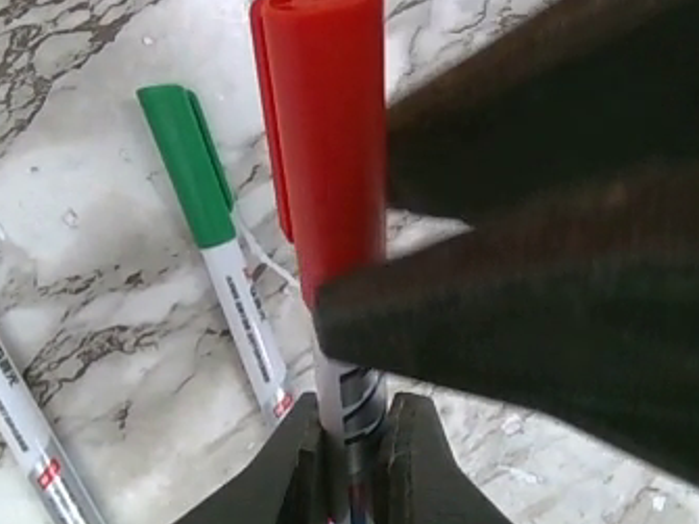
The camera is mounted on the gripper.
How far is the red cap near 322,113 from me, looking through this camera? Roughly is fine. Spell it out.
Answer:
Seventy-nine millimetres.
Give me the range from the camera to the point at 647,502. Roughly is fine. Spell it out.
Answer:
Two hundred eighty-four millimetres.
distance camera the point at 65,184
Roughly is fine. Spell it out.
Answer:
Two hundred eight millimetres.
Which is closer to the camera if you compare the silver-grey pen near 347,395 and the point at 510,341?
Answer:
The point at 510,341.
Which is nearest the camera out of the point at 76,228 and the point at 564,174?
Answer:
The point at 564,174.
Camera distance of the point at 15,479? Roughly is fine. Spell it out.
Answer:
Two hundred eleven millimetres.
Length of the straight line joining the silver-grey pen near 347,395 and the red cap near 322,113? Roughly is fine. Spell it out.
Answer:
Forty-six millimetres.
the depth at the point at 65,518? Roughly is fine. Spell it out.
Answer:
Two hundred ten millimetres.
